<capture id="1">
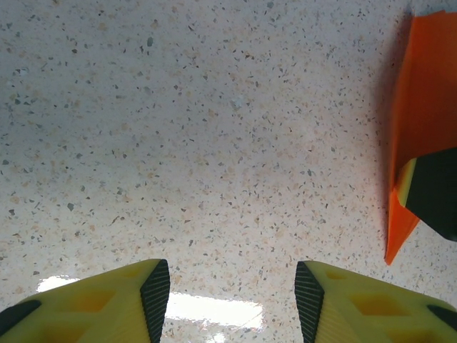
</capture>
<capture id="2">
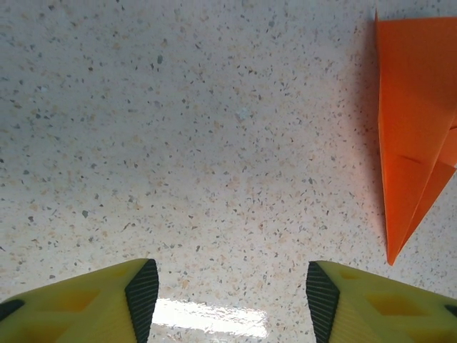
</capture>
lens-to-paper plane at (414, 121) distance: 213mm
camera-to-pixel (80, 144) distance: 164mm
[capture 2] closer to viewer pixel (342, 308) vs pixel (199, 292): pixel (342, 308)
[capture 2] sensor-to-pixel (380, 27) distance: 221mm
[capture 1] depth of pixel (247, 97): 185mm
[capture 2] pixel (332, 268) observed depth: 81mm
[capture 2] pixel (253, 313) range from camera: 200mm
